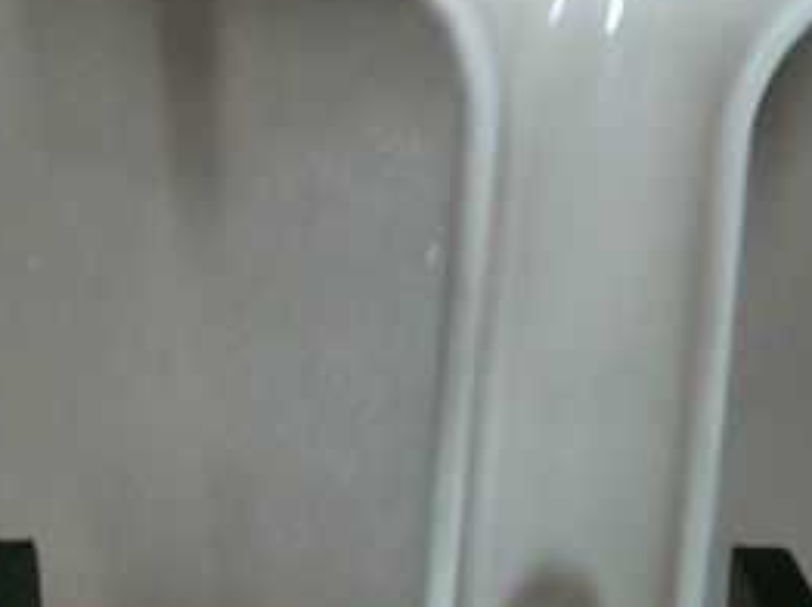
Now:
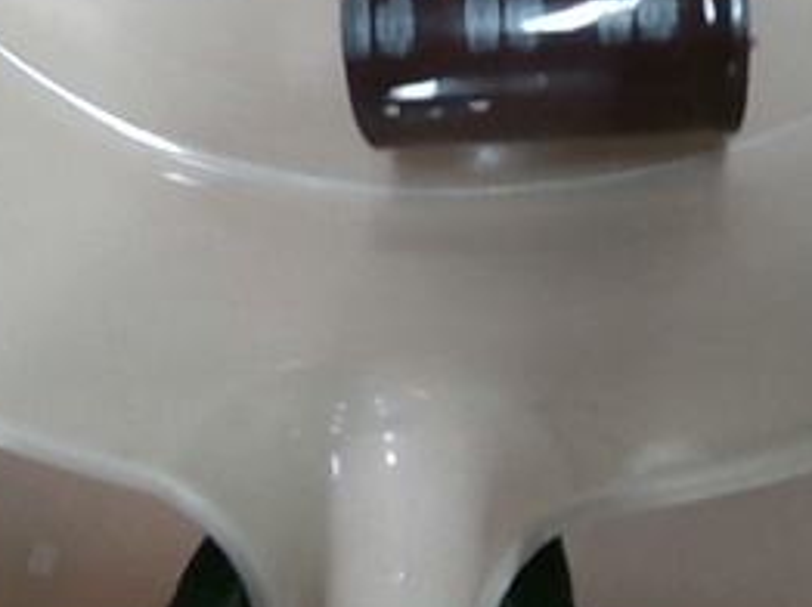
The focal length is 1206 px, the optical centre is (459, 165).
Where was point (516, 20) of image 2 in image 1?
moved
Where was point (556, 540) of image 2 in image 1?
on the gripper
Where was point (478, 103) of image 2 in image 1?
moved
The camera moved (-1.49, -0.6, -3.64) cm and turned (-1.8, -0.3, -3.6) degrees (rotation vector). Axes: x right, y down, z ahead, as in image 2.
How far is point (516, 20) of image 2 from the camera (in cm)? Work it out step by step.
Same point in image 1: it moved, so can't triangulate
Estimated depth ≈ 18.1 cm
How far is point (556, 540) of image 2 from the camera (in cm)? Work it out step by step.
Same point in image 1: it moves with the camera, so can't triangulate
Estimated depth ≈ 14.9 cm
